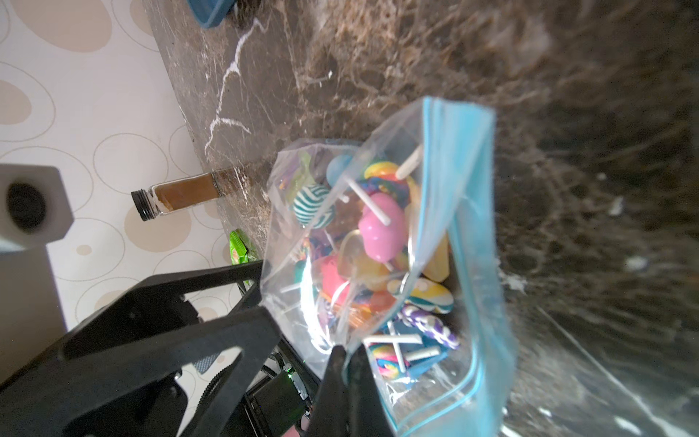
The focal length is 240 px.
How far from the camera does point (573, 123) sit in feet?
0.19

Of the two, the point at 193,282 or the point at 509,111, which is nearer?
the point at 509,111

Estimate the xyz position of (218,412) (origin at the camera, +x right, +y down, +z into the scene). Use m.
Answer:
(-0.051, 0.071, 0.095)

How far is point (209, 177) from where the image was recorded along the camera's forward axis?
39.1 centimetres

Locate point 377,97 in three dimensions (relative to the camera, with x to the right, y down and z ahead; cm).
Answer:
(1.2, -4.5, 9.9)

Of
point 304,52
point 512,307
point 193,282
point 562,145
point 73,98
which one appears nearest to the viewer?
point 562,145

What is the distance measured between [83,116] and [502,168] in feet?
1.98

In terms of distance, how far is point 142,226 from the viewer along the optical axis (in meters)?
0.47

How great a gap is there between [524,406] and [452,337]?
0.04 meters

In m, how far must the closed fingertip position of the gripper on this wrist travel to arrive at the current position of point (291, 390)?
0.32

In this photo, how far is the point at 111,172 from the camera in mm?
432

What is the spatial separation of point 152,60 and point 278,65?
0.47m

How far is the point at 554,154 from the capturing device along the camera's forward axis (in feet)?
0.21

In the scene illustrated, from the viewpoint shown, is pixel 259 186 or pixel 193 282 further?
pixel 259 186

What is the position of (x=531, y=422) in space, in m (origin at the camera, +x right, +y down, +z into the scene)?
(0.071, 0.075, 0.095)

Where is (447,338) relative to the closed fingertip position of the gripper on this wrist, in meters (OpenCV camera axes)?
(0.040, -0.005, 0.004)

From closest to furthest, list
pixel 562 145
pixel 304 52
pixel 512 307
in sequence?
pixel 562 145, pixel 512 307, pixel 304 52

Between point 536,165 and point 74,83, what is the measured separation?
0.62 m

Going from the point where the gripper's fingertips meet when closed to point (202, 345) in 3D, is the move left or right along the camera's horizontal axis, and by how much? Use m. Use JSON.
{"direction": "left", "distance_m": 0.054}

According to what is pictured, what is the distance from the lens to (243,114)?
0.21m

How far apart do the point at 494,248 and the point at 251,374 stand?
0.10 meters

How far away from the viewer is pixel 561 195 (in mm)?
64

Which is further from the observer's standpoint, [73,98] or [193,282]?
[73,98]

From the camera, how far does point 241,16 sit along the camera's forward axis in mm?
160

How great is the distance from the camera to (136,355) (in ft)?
0.27

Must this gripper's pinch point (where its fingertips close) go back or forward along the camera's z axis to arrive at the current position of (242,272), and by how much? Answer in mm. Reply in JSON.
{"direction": "forward", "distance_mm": 63}
